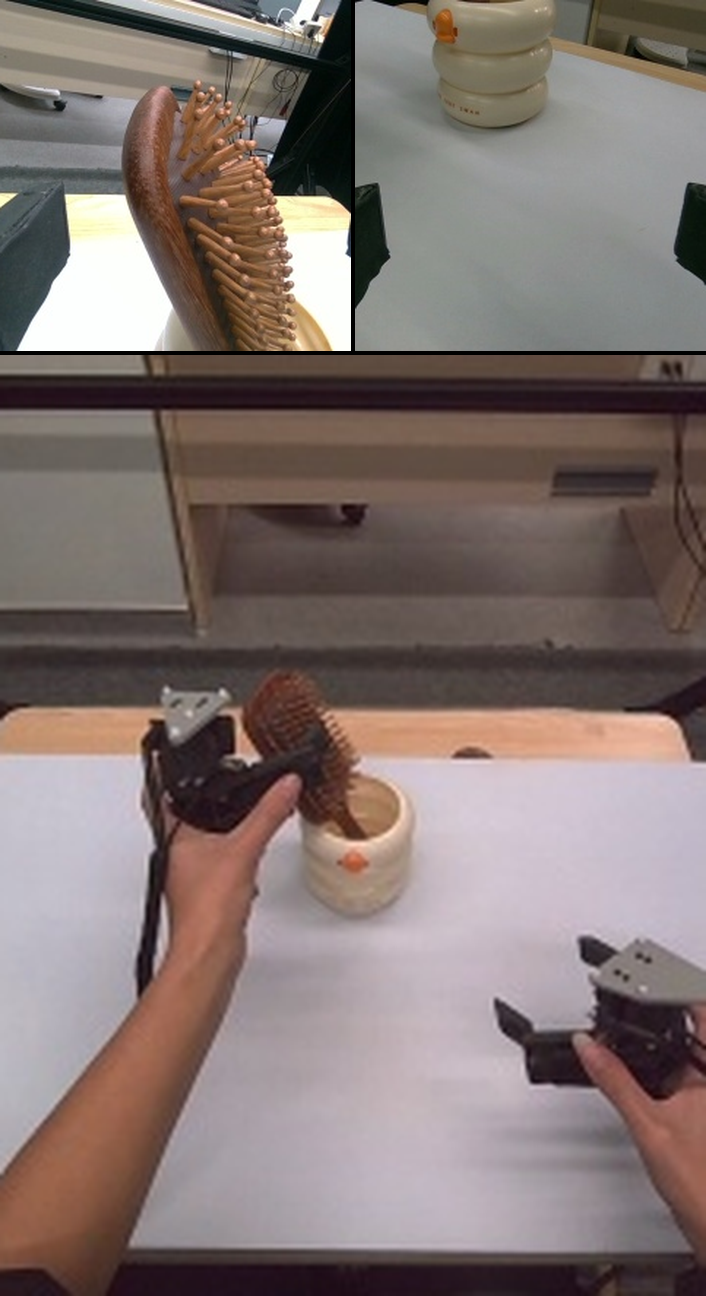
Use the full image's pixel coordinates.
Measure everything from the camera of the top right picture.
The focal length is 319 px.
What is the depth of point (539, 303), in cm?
16.4
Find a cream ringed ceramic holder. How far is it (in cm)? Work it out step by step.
Location: (494, 62)
Edges: (434, 64), (548, 64)
Size in pixels = 548 − 434 = 114 px
Real size ≈ 9.2 cm
Distance from the camera = focal length × real size / size in pixels = 319 × 9.2 / 114 = 25.7 cm
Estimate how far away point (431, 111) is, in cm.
30.1
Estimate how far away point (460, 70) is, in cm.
24.3
